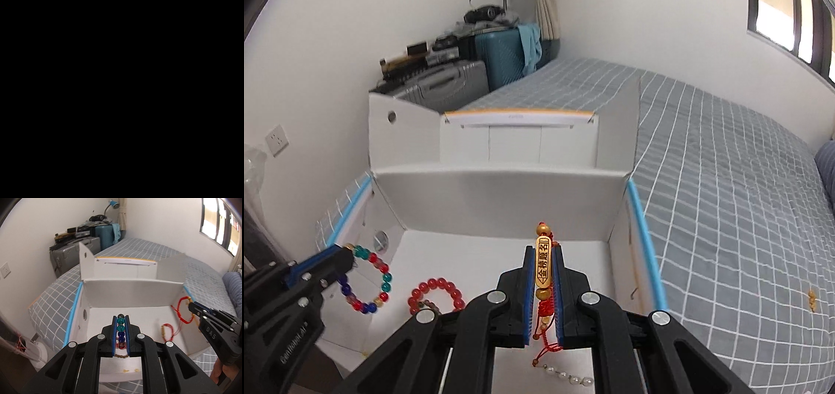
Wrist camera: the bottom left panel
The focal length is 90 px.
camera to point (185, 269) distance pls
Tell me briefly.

25.9 cm from the camera.

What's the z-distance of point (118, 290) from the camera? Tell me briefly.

Looks like 27.1 cm.

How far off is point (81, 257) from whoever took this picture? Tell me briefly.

Its depth is about 23.1 cm.

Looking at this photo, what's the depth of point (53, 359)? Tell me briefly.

Around 3.9 cm.

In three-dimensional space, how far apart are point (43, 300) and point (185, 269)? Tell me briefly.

roughly 59.9 cm

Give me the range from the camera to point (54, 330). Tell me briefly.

24.5 cm, roughly.

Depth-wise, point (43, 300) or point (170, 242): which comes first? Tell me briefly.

Point (43, 300) is closest.

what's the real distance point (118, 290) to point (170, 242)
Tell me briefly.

The distance is about 111.3 cm.

